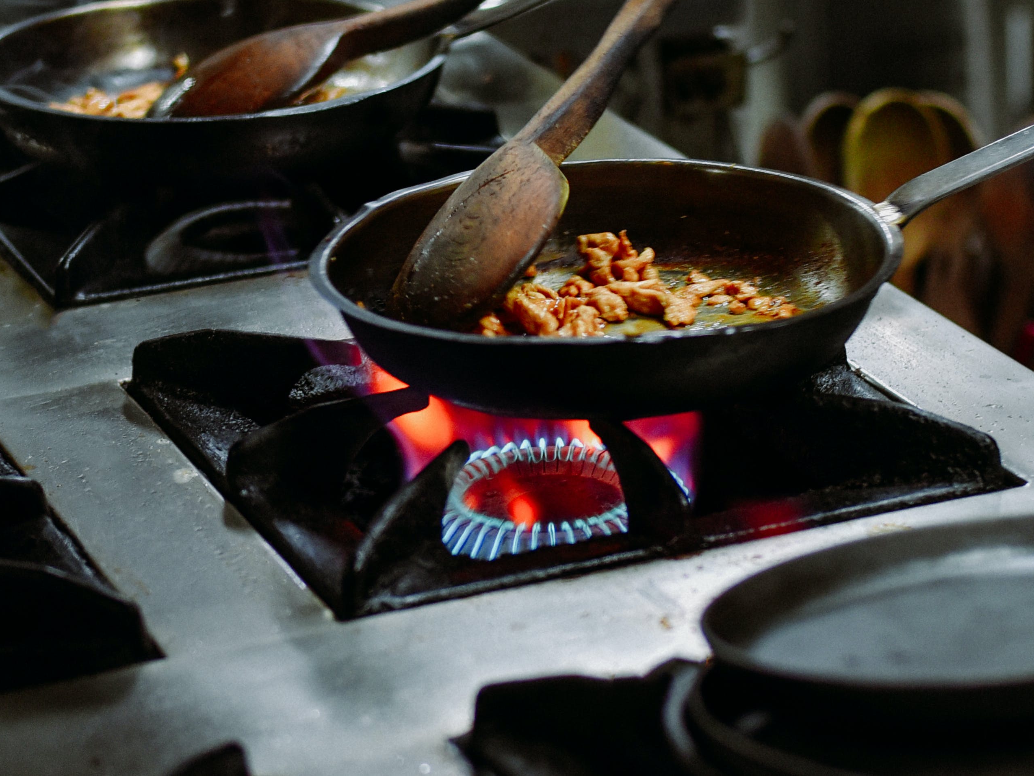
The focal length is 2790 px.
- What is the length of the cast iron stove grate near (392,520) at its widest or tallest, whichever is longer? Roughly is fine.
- 1ft.
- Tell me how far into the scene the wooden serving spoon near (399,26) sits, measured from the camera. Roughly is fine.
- 5ft.
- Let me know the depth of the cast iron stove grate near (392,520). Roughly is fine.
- 4ft.
